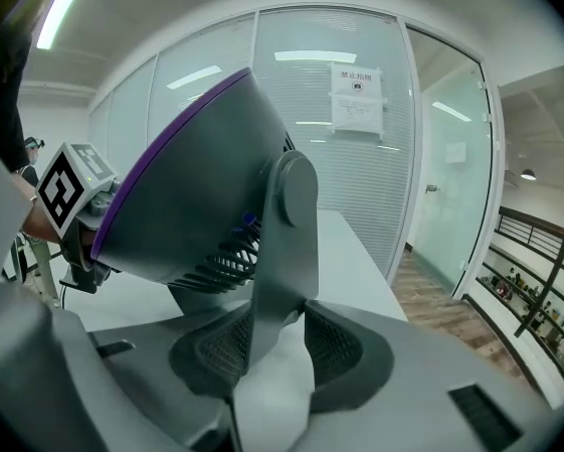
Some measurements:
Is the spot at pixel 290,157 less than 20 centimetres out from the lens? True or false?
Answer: true
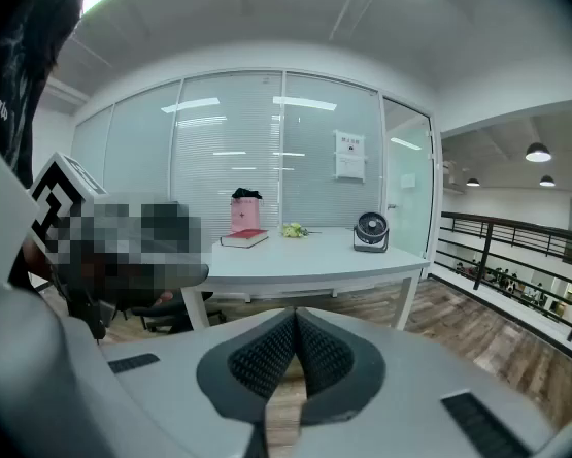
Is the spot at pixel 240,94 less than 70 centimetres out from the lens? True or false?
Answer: false
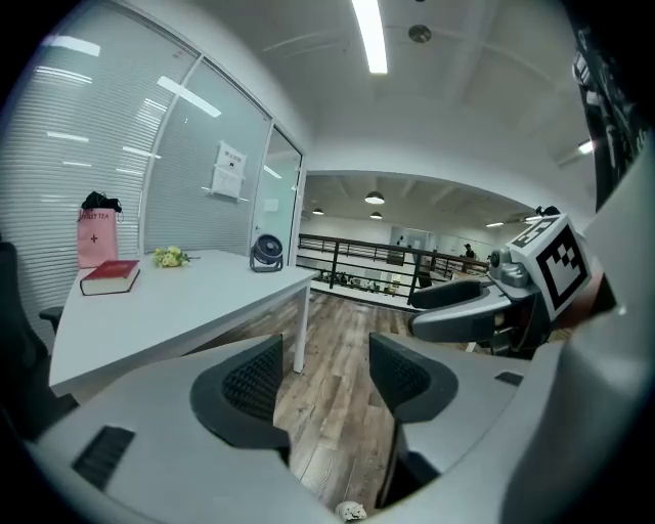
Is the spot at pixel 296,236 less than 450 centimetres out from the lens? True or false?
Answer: true
